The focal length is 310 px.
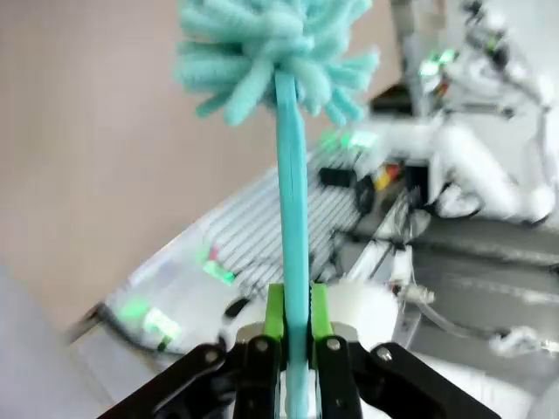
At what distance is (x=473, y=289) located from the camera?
9.587 feet

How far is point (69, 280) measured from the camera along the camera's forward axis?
0.297 metres

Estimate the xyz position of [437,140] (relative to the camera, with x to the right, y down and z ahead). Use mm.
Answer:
(442, -243, 831)

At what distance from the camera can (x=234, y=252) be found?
2.329ft

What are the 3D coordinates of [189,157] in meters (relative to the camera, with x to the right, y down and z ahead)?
(-0.132, -0.091, 0.410)

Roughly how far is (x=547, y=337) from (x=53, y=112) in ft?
11.605

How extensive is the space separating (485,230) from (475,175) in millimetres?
3320

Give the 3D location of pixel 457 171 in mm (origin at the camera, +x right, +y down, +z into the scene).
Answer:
(517, -159, 849)

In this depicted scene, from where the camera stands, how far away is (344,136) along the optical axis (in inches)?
40.05

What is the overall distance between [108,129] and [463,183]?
935 mm

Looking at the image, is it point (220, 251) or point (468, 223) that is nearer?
point (220, 251)

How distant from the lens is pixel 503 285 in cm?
281.4

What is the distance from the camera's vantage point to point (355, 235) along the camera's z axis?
0.802 metres

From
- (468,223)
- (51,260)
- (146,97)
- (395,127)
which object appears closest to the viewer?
(51,260)

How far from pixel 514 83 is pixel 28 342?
6.280 feet

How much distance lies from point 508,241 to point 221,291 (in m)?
3.949

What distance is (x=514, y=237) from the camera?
3.246 meters

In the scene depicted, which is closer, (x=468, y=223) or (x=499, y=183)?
(x=499, y=183)

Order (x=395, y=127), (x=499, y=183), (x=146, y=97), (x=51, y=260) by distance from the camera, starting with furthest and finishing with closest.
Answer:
1. (x=395, y=127)
2. (x=499, y=183)
3. (x=146, y=97)
4. (x=51, y=260)

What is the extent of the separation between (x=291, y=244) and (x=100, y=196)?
0.293 meters

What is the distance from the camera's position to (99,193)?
0.315m

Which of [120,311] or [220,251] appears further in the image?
[220,251]

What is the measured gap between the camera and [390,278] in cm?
134.5
